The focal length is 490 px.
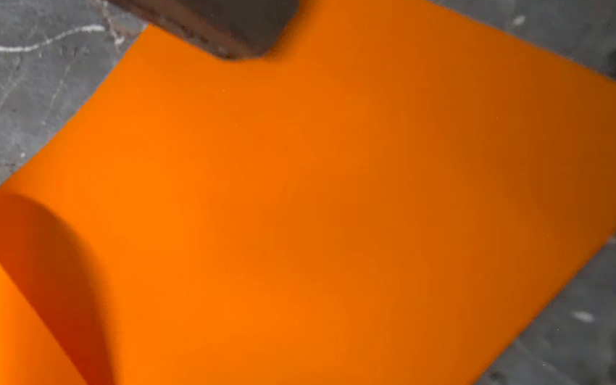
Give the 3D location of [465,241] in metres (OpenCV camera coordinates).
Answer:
(0.025, 0.009, 0.100)

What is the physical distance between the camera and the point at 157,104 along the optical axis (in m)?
0.110

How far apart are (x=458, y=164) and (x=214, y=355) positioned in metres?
0.055

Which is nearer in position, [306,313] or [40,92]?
[306,313]

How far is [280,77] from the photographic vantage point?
11.1cm

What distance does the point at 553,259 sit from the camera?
101mm

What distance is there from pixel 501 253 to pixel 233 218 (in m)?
0.046

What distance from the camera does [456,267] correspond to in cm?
9.9

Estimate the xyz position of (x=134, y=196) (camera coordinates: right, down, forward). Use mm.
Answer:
(-37, 0, 104)

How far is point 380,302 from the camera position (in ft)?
0.318

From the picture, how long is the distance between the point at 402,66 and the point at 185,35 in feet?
0.140

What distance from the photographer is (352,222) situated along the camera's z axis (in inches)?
3.98

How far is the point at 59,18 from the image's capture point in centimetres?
12.4

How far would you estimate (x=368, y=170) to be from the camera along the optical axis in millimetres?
104

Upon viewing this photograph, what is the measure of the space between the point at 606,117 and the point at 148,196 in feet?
0.268

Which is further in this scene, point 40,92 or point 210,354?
point 40,92

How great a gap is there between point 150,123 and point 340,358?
61 mm

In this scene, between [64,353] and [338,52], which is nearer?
[64,353]

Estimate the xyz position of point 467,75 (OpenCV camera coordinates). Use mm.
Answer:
(26, -19, 110)

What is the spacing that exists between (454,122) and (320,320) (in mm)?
42

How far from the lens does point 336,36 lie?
0.114 m
